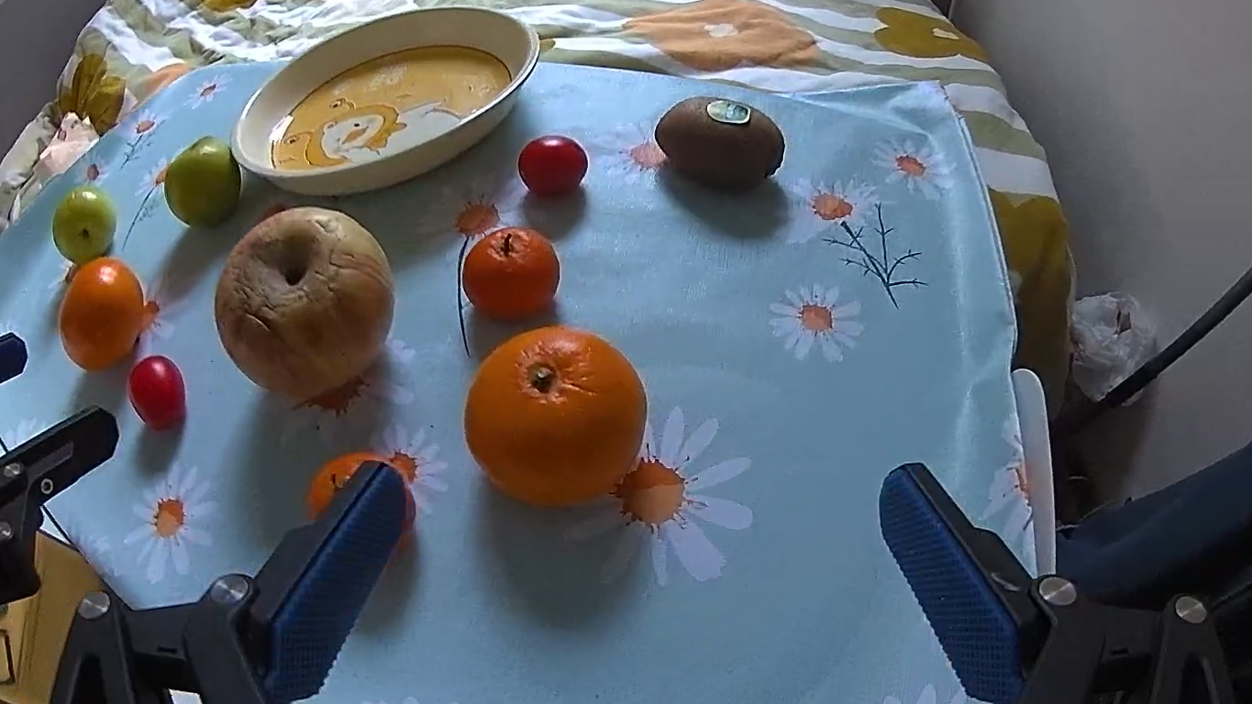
- If the true camera distance of the red cherry tomato @ (553, 161) were mistakenly recorded as the distance of the large orange @ (558, 405), would the recorded value for the large orange @ (558, 405) be too high or too low?
- too high
- Switching sharp focus from the large orange @ (558, 405) to the red cherry tomato @ (553, 161), should the focus distance move nearer or farther?
- farther
